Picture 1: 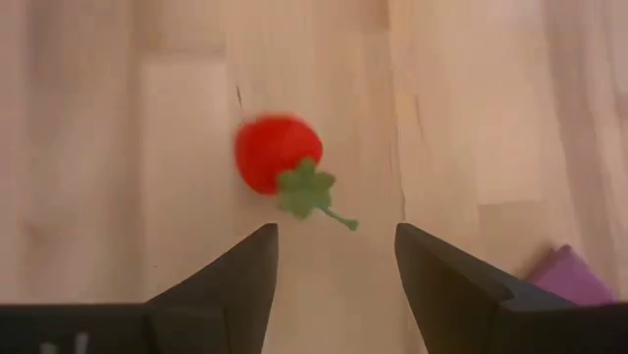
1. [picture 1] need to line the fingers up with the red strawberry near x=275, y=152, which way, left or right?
Left
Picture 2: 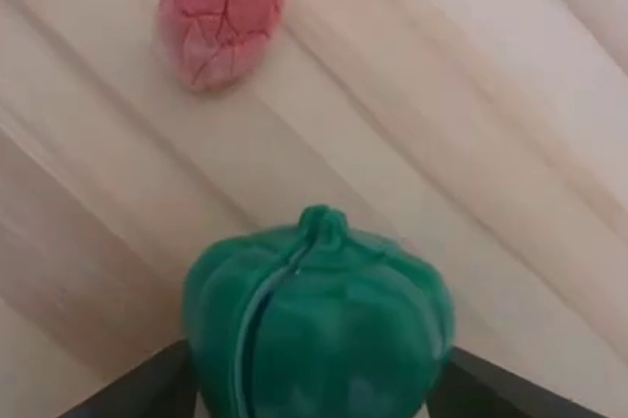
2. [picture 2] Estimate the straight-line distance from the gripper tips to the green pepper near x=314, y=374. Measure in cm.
~2.8 centimetres
